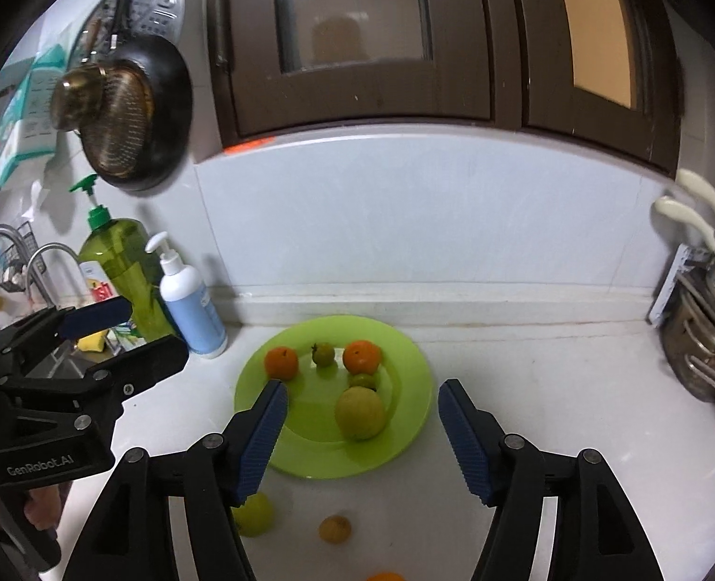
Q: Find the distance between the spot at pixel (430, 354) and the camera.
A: 35.2 centimetres
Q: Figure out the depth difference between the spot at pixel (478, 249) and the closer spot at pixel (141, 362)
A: 24.0 centimetres
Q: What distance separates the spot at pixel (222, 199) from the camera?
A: 32.8 centimetres
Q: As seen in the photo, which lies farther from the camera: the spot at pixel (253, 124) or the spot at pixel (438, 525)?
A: The spot at pixel (253, 124)
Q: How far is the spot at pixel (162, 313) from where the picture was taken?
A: 33.3 centimetres
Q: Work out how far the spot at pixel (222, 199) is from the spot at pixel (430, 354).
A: 33.1 centimetres
